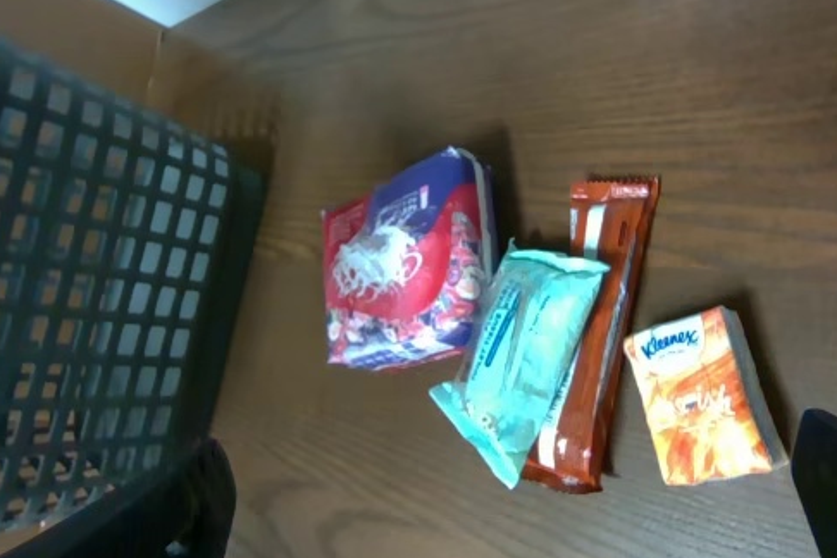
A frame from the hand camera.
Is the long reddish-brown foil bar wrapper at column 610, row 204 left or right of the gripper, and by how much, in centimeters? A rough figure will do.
right 6 cm

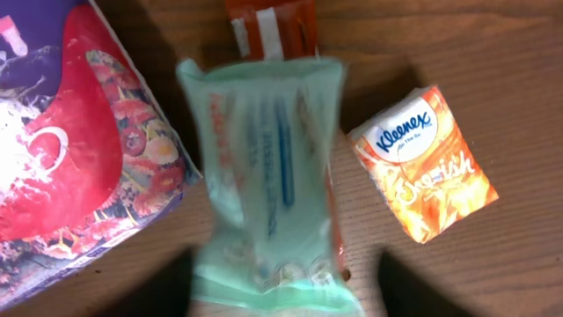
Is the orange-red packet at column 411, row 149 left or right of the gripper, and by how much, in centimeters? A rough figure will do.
right 7 cm

